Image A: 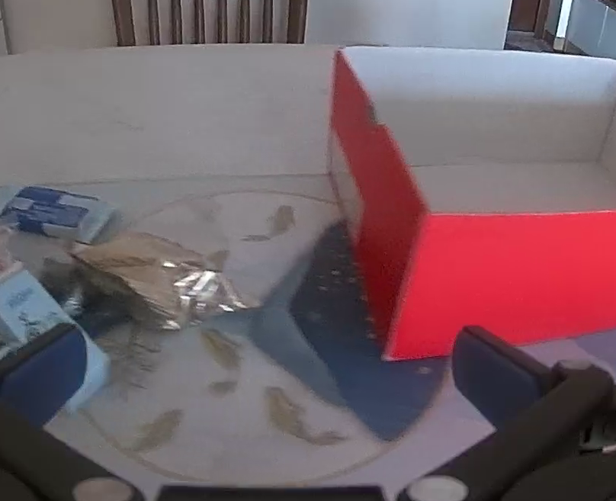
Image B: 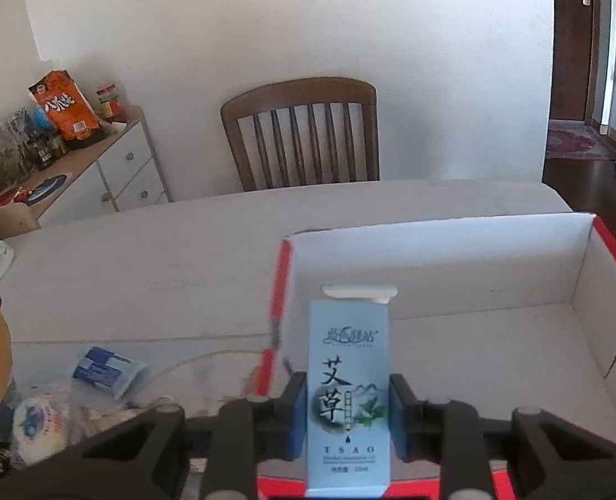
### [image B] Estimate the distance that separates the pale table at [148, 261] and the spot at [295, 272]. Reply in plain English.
The distance is about 30.8 centimeters.

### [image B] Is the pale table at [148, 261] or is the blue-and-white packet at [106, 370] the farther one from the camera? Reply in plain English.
The pale table.

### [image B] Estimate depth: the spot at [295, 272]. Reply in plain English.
About 34.3 centimeters from the camera.

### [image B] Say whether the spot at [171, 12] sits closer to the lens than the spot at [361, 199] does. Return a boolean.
False

